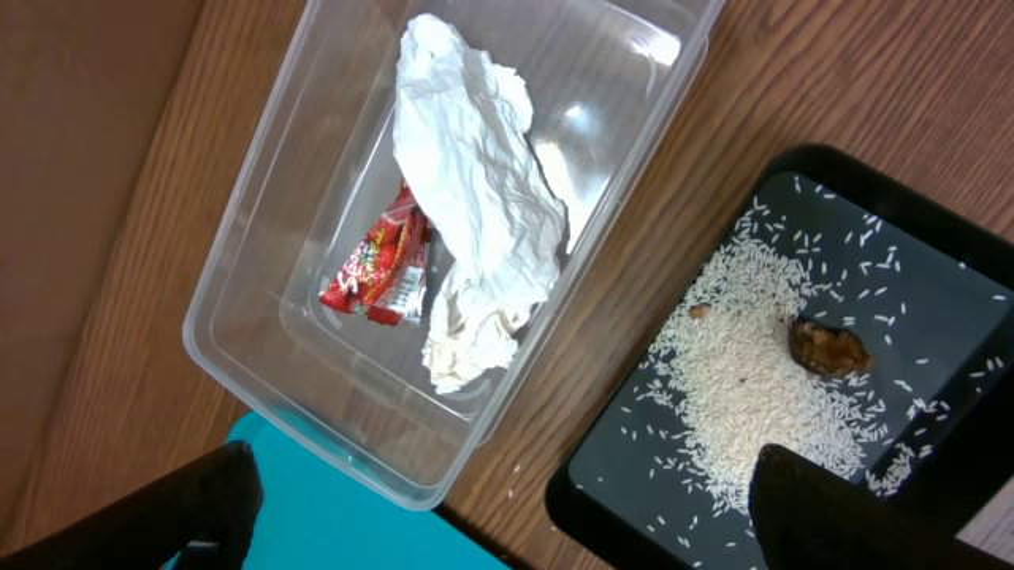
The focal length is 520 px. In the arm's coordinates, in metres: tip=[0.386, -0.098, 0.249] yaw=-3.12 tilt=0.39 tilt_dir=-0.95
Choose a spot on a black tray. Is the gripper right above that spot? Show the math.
Black tray: at (953, 330)
Spot straight below the gripper: (592, 295)
Gap right in the image: about 0.204 m
Gap up in the image: about -0.012 m
Image right, in the arm's axes = (cos(yaw), sin(yaw)) = (cos(-3.12), sin(-3.12)) = (-1.000, -0.022)
Image up, in the arm's axes = (-sin(yaw), cos(yaw)) = (0.022, -1.000)
Move = gap right * image right + gap up * image up = 0.204 * (-1.000, -0.022) + (-0.012) * (0.022, -1.000) = (-0.204, 0.008) m
Target = tip + move = (0.386, -0.098) + (-0.204, 0.008) = (0.182, -0.090) m
Distance to move = sqrt((-0.204)^2 + 0.008^2) = 0.204 m
Lined up (within 0.02 m)? 0.204 >= 0.02, so no
